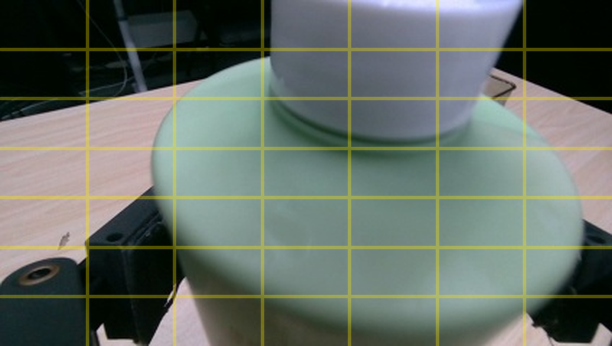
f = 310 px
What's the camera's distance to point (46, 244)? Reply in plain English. It's roughly 9.5 in from the lens.
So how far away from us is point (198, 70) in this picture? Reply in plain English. Approximately 71.2 in.
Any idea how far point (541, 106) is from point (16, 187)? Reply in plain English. Around 26.6 in, point to point.
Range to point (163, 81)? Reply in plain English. The depth is 67.6 in.
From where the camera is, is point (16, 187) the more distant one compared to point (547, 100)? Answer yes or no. No
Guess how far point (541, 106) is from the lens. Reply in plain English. It's roughly 19.2 in from the lens.
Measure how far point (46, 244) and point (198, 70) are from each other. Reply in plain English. My estimate is 68.8 in.
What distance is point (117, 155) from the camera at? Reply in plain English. Roughly 12.8 in.
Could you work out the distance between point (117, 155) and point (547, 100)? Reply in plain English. Approximately 24.6 in.
